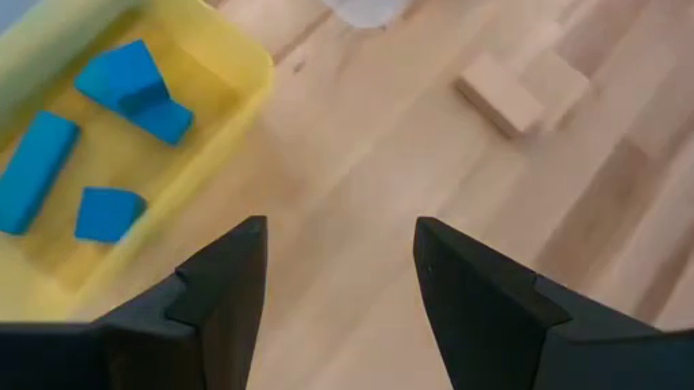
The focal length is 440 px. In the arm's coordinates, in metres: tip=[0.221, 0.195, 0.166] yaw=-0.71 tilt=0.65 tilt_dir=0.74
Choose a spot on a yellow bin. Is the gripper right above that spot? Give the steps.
Yellow bin: pixel (74, 117)
Spot straight below the gripper: (299, 273)
Offset right in the picture ≈ -0.149 m
Offset up in the picture ≈ 0.098 m
Picture right, in the arm's axes = (cos(yaw), sin(yaw)) = (cos(-0.71), sin(-0.71)) = (0.758, -0.652)
Picture up, in the arm's axes = (-sin(yaw), cos(yaw)) = (0.652, 0.758)
Move = offset right × picture right + offset up × picture up = -0.149 × (0.758, -0.652) + 0.098 × (0.652, 0.758) = (-0.049, 0.171) m
Target = tip + move = (0.221, 0.195) + (-0.049, 0.171) = (0.172, 0.366) m
Length of the move = √((-0.049)² + 0.171²) = 0.178 m
Lined up (within 0.02 m)? 0.178 ≥ 0.02, so no
